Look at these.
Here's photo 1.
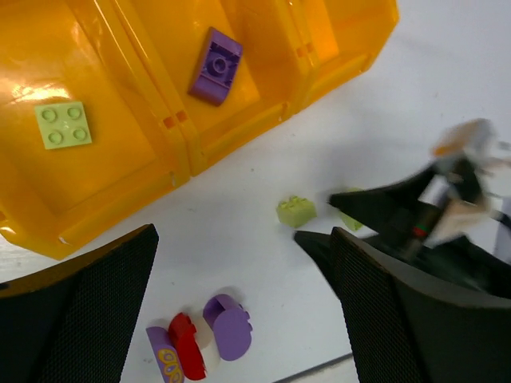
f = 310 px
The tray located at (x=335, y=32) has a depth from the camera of 348 mm.
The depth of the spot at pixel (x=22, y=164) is 235 mm.
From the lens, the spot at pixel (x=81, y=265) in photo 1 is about 93 mm away.
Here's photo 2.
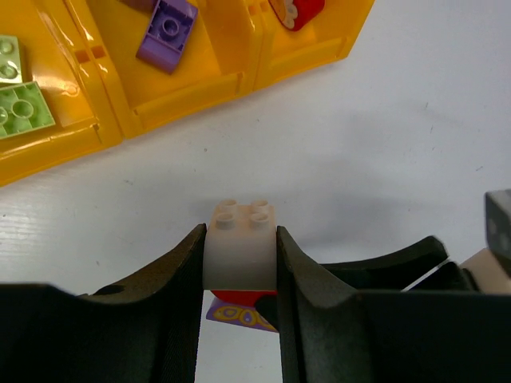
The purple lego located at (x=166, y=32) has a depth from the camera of 249 mm.
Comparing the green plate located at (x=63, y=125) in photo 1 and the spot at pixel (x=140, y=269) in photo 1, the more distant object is the green plate located at (x=63, y=125) in photo 1.
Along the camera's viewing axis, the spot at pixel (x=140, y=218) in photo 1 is 287 mm out.
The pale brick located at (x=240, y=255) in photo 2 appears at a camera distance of 129 mm.
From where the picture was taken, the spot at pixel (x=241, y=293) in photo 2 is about 150 mm away.
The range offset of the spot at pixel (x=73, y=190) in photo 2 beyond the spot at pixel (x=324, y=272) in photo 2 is 170 mm.
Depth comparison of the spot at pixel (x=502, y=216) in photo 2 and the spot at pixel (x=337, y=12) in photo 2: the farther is the spot at pixel (x=337, y=12) in photo 2.
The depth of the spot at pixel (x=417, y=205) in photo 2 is 461 mm.
